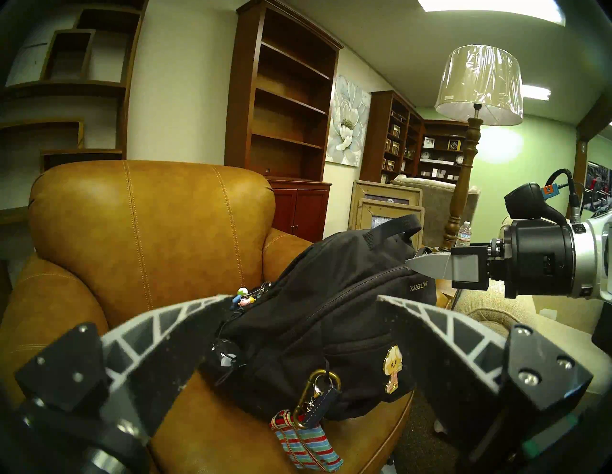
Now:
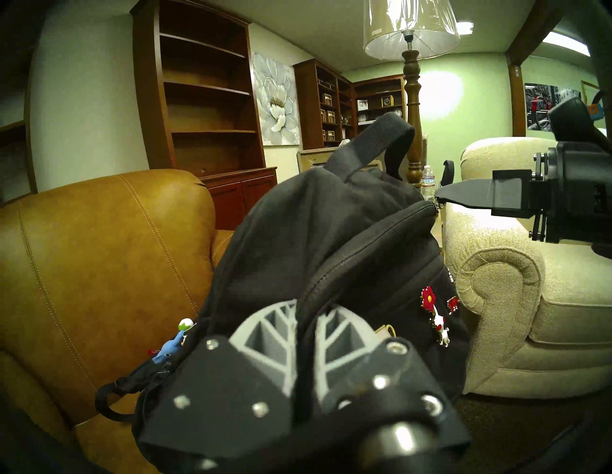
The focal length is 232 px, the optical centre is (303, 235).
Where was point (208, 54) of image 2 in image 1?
[298, 69]
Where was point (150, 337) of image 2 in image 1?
[206, 293]
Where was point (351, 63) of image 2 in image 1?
[427, 101]
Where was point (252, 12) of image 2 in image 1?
[348, 39]
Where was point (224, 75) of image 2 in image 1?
[307, 91]
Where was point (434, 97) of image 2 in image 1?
[500, 153]
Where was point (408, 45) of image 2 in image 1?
[475, 112]
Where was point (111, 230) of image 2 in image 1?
[200, 207]
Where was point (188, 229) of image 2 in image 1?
[254, 222]
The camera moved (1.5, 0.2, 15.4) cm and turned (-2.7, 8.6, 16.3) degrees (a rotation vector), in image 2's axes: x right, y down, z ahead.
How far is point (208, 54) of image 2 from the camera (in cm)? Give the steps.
Match in image 1: (298, 69)
Lens distortion: too large to triangulate
Depth ~ 157.7 cm
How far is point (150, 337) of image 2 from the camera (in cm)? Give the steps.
Match in image 1: (206, 293)
Lens distortion: too large to triangulate
Depth ~ 47.9 cm
